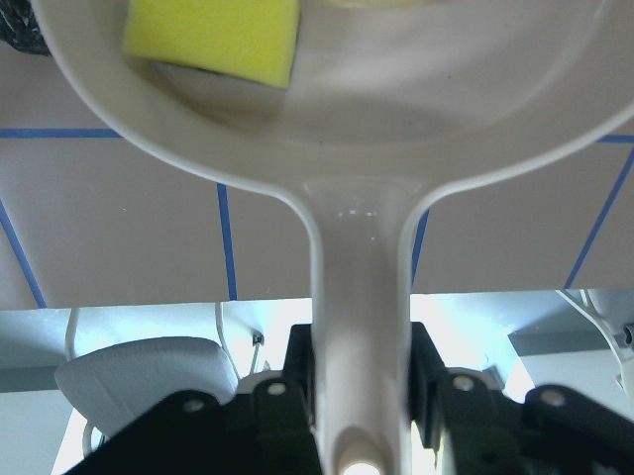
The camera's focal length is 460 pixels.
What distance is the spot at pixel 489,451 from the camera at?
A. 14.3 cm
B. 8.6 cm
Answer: B. 8.6 cm
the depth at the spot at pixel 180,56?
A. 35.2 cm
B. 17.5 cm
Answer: B. 17.5 cm
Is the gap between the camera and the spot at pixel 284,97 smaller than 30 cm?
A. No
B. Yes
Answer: B. Yes
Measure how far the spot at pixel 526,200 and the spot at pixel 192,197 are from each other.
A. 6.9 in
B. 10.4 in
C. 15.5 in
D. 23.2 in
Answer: C. 15.5 in
